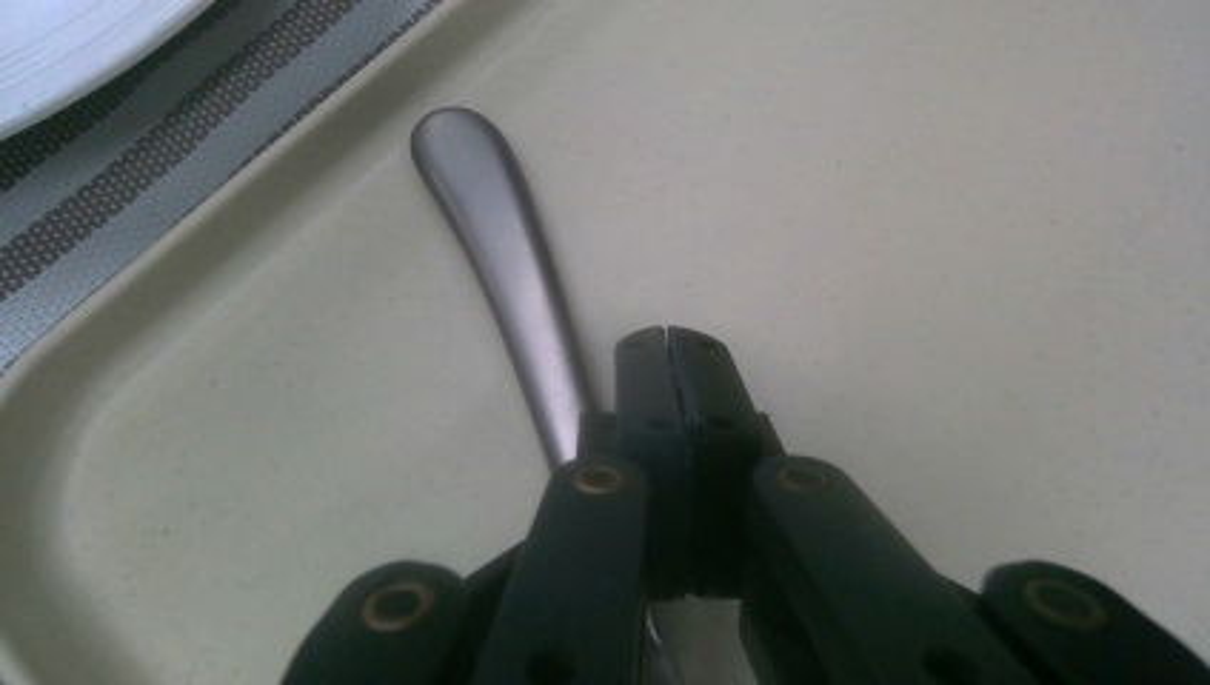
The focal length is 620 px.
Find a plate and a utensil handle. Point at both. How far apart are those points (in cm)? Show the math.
Plate: pixel (72, 41), depth ≈ 10.8 cm
Utensil handle: pixel (463, 158), depth ≈ 12.5 cm
Offset in the image plane ≈ 6.7 cm
Depth offset = 12.5 - 10.8 = 1.7 cm
Straight-line distance = sqrt(offset in the image plane^2 + depth offset^2) = sqrt(6.7^2 + 1.7^2) = 6.9 cm
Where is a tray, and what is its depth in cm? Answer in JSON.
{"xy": [880, 186], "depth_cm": 12.8}
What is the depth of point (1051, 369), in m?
0.12
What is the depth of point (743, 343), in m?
0.12
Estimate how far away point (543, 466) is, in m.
0.11
